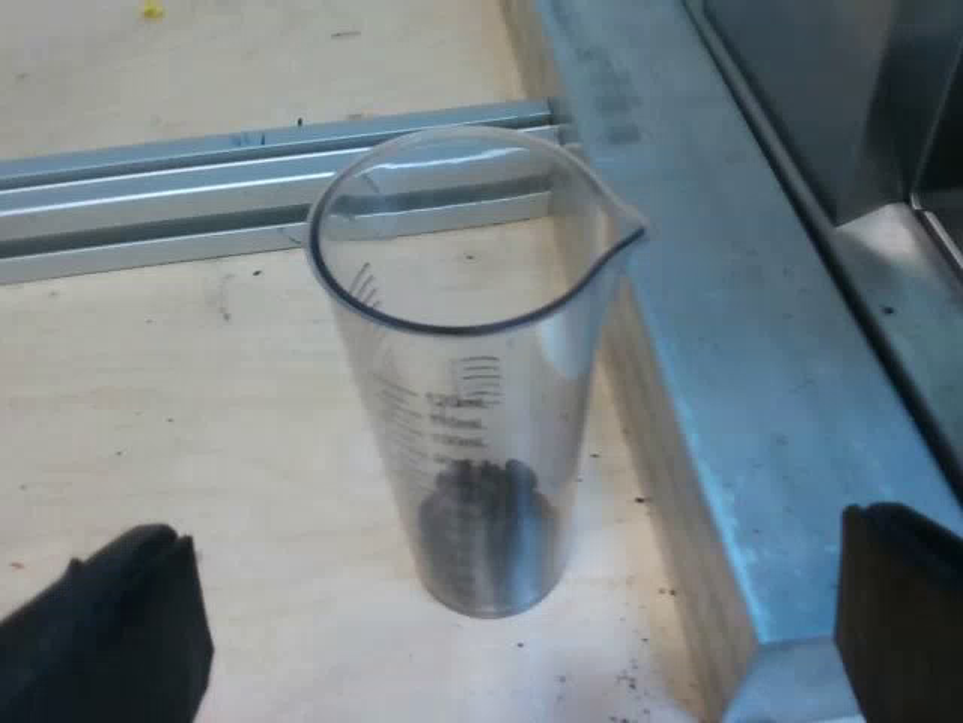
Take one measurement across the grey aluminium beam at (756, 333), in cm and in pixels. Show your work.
Physical span ≈ 6.3 cm
Opposite edges: (616, 375), (847, 307)
Apparent span = √((847 − 616)² + (375 − 307)²) = 241 px
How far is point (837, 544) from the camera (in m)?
0.18
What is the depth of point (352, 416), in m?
0.27
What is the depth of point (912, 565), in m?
0.10
